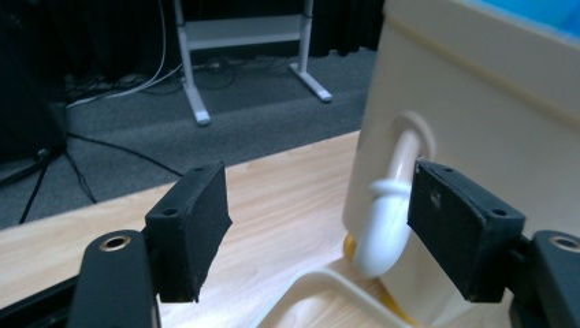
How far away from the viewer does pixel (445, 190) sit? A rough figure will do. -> 0.07 m, roughly.
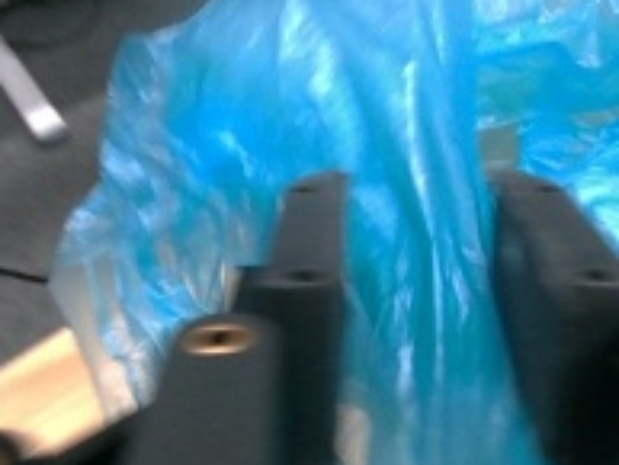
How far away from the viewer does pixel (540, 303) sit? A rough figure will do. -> 0.08 m, roughly.
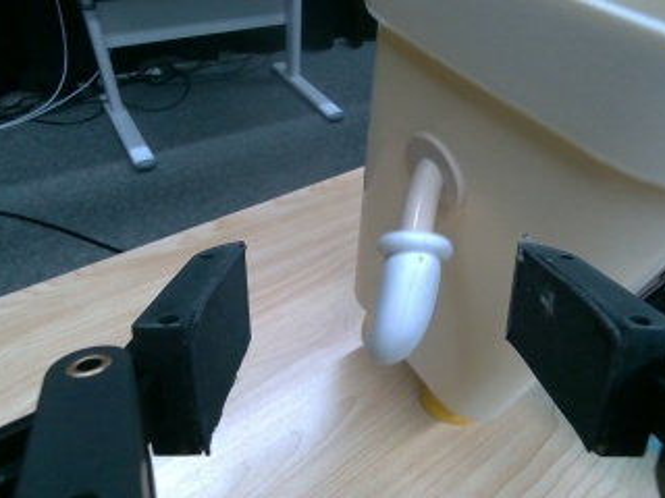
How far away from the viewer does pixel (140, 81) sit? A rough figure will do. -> 1.88 m, roughly.
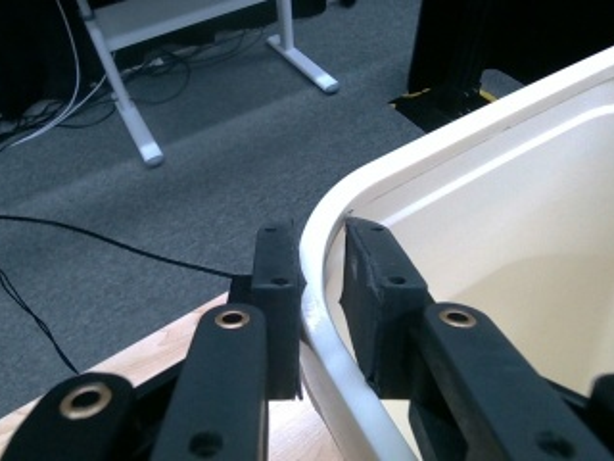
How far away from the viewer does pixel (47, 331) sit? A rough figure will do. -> 1.07 m, roughly.
